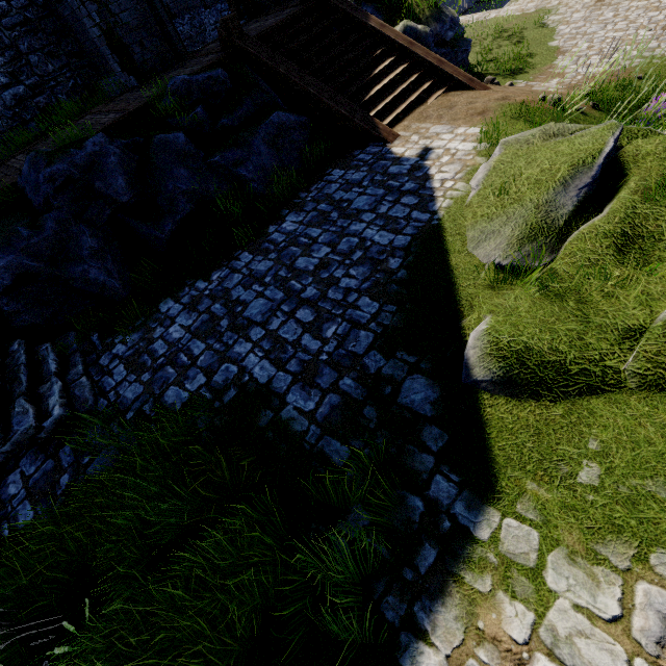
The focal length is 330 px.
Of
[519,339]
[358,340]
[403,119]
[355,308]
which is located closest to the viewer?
[519,339]

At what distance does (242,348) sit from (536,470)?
11.9 feet

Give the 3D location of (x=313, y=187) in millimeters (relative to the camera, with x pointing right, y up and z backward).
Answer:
(-399, 3006, -6895)

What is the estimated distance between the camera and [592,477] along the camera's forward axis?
2566 millimetres

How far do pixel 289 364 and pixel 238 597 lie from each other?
2.34 metres

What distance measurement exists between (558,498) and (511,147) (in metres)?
5.11

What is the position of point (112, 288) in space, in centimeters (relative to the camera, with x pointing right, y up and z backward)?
(-404, 81, -611)

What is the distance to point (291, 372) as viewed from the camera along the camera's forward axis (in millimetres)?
4168

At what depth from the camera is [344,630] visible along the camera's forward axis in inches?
95.0

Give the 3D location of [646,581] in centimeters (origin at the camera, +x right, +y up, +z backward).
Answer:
(201, -159, -214)

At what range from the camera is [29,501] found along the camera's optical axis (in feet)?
13.5

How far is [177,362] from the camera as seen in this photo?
4.88m

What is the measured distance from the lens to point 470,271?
14.1 feet

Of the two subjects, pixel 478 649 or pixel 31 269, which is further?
pixel 31 269

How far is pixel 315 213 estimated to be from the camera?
6246 mm

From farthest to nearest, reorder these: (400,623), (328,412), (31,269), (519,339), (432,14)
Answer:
(432,14)
(31,269)
(328,412)
(519,339)
(400,623)

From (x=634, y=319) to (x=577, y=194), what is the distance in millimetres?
1795

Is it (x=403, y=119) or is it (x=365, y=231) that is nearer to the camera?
(x=365, y=231)

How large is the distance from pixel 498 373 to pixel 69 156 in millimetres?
6973

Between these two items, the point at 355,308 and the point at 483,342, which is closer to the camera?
the point at 483,342

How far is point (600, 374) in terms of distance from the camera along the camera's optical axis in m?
2.96

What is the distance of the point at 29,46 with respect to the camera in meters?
9.02

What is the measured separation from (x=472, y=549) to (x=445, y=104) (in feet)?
29.0
